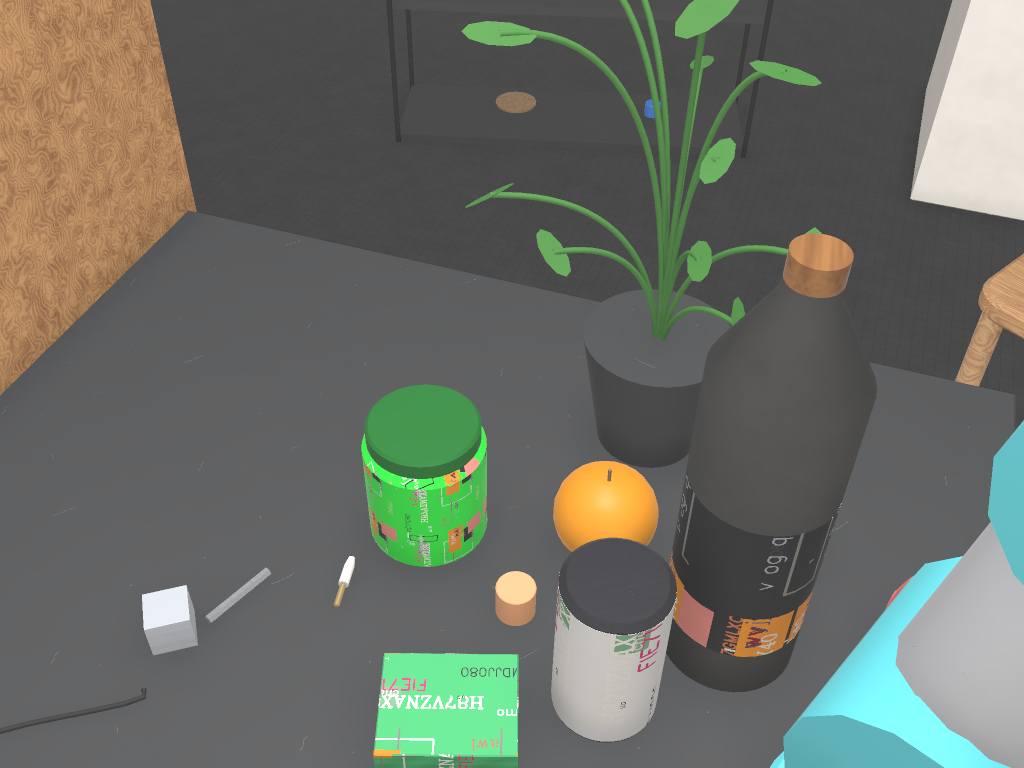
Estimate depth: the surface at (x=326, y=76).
The surface at (x=326, y=76) is at a depth of 102.4 inches.

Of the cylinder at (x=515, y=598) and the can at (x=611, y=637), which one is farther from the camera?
In terms of distance to the camera, between the can at (x=611, y=637) and the cylinder at (x=515, y=598) the larger belongs to the cylinder.

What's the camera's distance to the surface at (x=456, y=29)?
From the viewpoint of this photo, the surface at (x=456, y=29) is 110.0 inches away.

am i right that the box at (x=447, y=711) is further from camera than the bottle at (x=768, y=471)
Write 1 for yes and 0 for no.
1

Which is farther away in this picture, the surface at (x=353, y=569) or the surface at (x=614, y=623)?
Of the surface at (x=353, y=569) and the surface at (x=614, y=623), the one farther from the camera is the surface at (x=353, y=569).

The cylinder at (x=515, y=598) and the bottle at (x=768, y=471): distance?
In the real scene, the cylinder at (x=515, y=598) and the bottle at (x=768, y=471) are separated by 8.8 inches, point to point.

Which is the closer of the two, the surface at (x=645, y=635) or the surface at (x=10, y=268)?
Comparing the surface at (x=645, y=635) and the surface at (x=10, y=268), the smaller distance from the camera belongs to the surface at (x=645, y=635).

